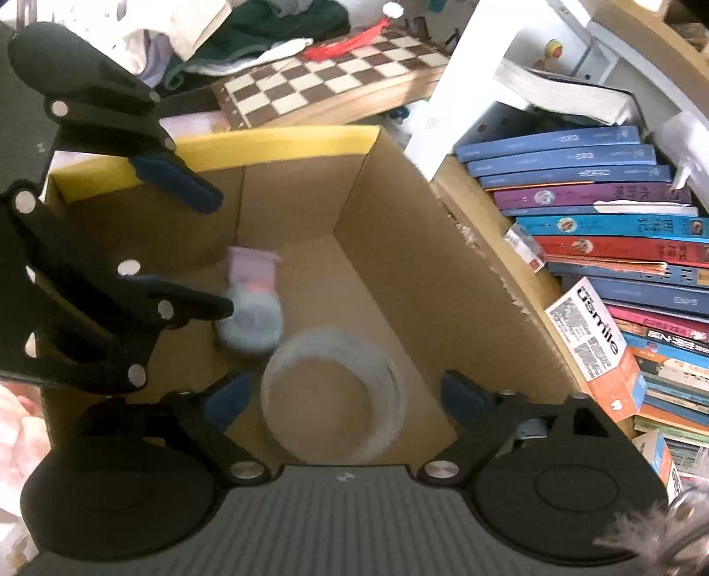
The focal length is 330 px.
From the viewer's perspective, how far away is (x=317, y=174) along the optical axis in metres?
0.220

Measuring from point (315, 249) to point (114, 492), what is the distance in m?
0.258

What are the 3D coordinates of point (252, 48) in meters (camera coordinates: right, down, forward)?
(-0.121, -0.323, 0.333)

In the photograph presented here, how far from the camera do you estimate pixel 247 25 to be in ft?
1.047

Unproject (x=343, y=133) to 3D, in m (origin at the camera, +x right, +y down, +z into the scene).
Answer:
(-0.001, -0.106, 0.198)

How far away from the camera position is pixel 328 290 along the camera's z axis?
269 mm

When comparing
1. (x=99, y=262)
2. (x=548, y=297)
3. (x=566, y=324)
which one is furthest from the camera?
(x=548, y=297)

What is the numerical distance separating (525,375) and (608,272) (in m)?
0.200

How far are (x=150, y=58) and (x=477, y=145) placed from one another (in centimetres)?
43.7

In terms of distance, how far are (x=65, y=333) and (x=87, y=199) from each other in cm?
11.2

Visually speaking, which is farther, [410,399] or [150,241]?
[410,399]

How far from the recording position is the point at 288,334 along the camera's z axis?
0.782 ft

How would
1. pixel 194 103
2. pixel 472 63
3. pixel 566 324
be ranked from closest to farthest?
pixel 472 63 → pixel 566 324 → pixel 194 103

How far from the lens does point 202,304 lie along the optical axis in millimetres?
136

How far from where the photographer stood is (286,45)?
33.0 centimetres

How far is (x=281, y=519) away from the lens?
44mm

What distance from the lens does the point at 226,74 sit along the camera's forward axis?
1.108 ft

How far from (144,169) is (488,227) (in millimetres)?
315

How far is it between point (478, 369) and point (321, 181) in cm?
16.7

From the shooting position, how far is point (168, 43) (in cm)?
28.9

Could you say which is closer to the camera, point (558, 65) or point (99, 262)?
point (99, 262)

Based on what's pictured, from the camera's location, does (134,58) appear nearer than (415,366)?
No

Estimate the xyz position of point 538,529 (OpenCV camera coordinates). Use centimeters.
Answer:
(3.1, 3.8, 3.6)
